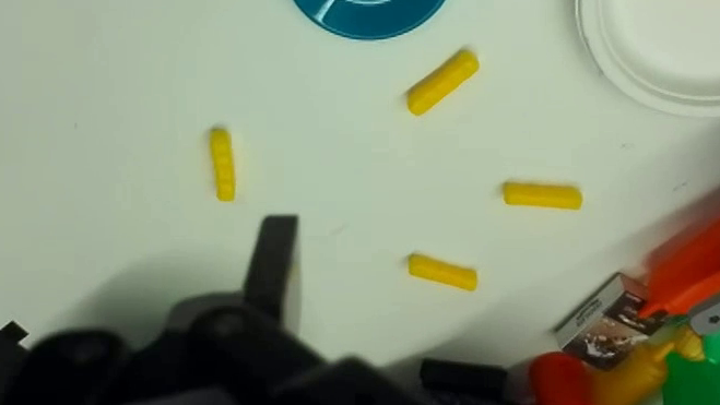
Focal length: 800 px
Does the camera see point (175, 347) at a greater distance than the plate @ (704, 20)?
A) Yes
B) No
B
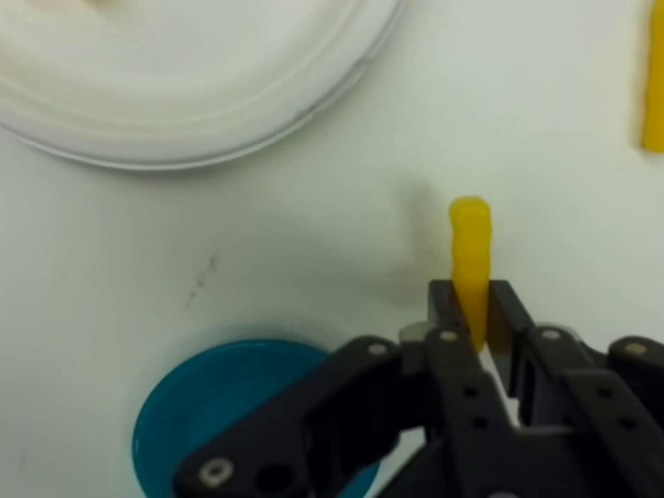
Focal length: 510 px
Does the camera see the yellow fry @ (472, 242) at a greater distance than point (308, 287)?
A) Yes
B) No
B
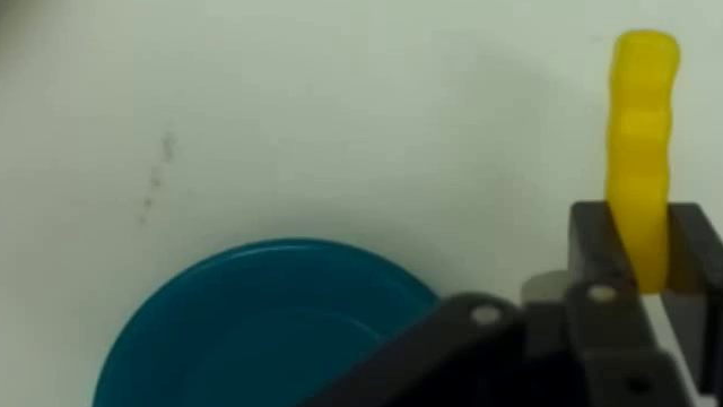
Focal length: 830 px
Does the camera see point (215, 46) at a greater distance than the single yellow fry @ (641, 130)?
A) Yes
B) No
A
